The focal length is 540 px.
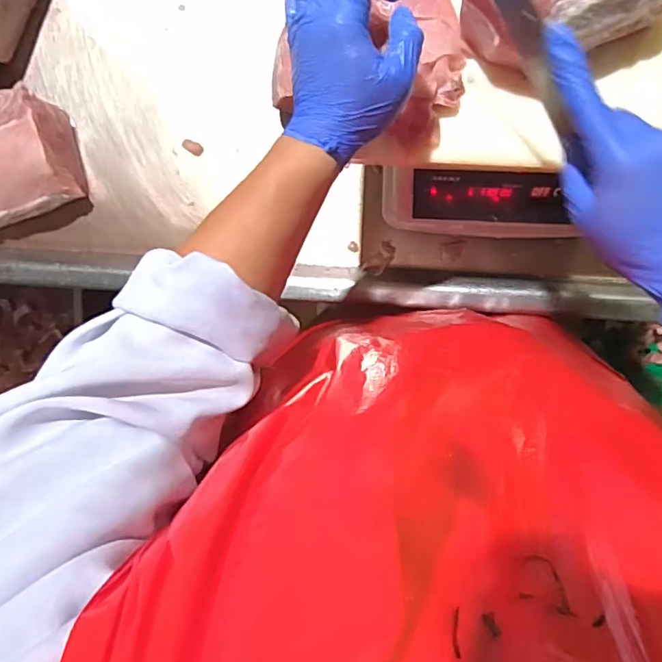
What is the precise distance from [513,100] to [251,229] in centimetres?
23.6

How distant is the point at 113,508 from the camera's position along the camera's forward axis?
0.842 feet

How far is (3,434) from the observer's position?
29.5 centimetres

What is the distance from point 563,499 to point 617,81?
0.329m

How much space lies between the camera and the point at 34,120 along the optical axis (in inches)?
23.54

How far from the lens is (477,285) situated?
58.7 centimetres

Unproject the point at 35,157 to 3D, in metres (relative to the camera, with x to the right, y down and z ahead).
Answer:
(-0.327, -0.197, 0.601)

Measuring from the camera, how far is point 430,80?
15.59 inches

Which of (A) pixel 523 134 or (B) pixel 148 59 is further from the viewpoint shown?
(B) pixel 148 59

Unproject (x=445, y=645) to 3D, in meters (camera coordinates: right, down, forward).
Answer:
(0.040, 0.105, 0.195)

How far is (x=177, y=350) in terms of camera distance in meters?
0.341

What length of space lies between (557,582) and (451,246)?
0.463 m

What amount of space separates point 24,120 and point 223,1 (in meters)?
0.267

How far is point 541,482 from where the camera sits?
25.0 centimetres

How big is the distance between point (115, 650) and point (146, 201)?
0.560 metres

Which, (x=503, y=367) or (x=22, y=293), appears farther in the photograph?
(x=22, y=293)

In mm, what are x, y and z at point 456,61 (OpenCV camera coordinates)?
(100, -215, 398)

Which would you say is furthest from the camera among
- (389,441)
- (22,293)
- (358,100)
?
(22,293)

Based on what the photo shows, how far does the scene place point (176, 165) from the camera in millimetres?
645

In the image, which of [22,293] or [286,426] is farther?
[22,293]

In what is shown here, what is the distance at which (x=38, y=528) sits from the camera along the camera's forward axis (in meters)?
0.241

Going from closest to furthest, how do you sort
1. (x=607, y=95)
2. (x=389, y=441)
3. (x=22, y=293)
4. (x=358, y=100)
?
(x=389, y=441)
(x=358, y=100)
(x=607, y=95)
(x=22, y=293)

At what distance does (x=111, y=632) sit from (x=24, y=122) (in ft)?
1.914
